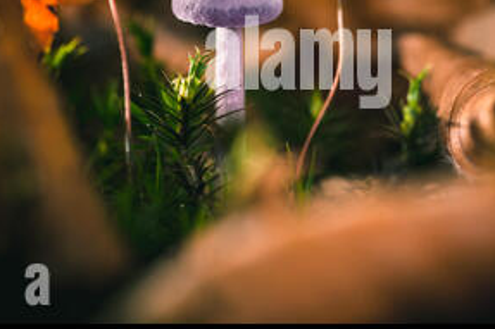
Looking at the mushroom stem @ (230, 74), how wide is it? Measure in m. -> 0.007
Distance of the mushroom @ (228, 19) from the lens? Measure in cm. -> 16.7
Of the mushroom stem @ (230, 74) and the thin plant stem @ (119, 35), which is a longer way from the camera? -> mushroom stem
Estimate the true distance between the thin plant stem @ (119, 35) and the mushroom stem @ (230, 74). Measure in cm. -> 5.0
